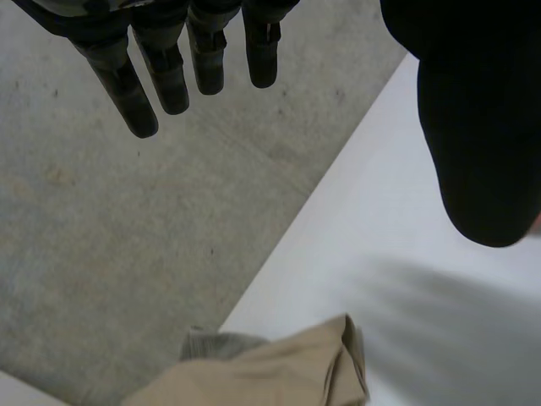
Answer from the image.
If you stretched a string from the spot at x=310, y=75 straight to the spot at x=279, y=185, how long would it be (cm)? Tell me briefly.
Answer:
About 24.1 centimetres.
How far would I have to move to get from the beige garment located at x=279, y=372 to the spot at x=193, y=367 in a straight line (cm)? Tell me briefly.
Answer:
Estimated: 11.6 centimetres.
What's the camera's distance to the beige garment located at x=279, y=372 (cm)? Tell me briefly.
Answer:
Approximately 26.8 centimetres.
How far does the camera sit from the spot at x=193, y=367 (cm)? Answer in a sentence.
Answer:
It's about 33.9 centimetres away.
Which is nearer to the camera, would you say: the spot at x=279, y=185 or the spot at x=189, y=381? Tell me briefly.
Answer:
The spot at x=189, y=381, by the look of it.
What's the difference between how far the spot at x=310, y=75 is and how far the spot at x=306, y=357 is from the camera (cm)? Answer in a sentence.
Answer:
I'd say 43.4 centimetres.
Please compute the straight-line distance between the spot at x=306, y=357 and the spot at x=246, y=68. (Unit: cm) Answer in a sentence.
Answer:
It's about 56.7 centimetres.
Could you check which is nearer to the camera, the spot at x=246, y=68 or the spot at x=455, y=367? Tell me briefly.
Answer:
The spot at x=455, y=367, by the look of it.
